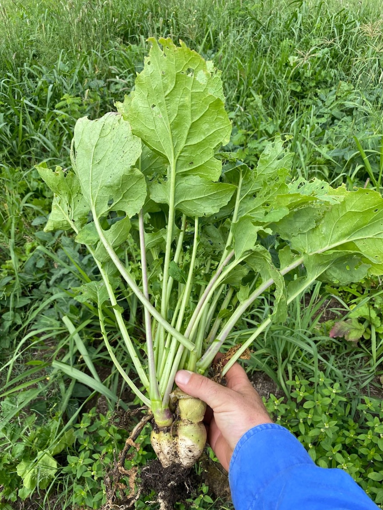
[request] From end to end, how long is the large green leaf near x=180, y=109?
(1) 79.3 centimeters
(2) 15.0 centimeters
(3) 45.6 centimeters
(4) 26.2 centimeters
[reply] (2)
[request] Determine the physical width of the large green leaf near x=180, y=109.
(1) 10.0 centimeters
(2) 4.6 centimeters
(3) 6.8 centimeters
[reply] (1)
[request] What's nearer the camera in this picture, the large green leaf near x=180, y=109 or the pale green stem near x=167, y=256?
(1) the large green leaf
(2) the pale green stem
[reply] (1)
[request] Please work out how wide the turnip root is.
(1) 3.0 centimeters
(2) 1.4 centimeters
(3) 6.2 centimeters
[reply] (3)
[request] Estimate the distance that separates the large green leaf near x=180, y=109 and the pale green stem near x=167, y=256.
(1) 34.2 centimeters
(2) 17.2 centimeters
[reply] (2)
